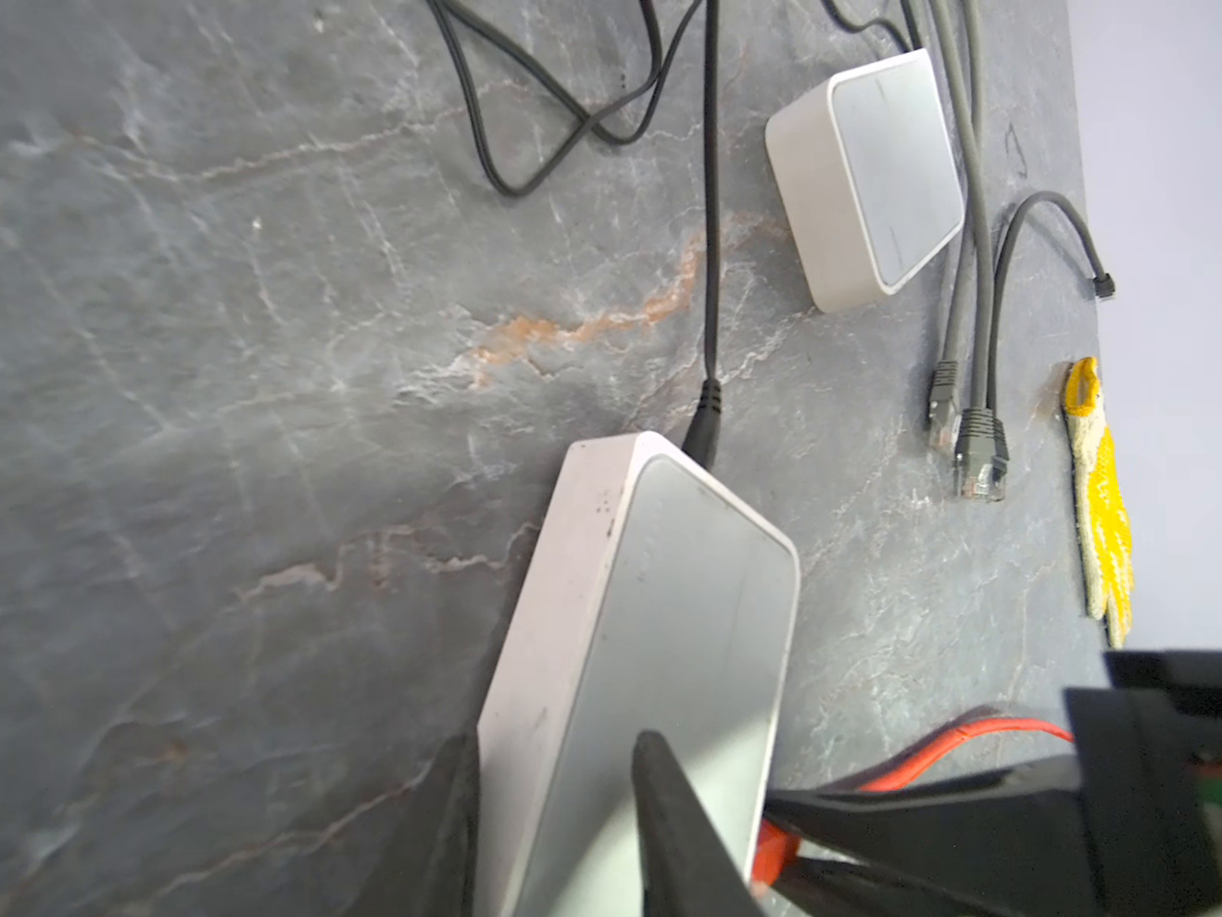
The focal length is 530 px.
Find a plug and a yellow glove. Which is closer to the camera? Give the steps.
Plug: pixel (979, 441), depth: about 26.2 cm
Yellow glove: pixel (1100, 503), depth: about 42.2 cm
Compare the depths: 26.2 < 42.2
Answer: plug
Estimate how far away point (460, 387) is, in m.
0.11
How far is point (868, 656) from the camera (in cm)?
20.4
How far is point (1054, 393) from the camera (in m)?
0.39
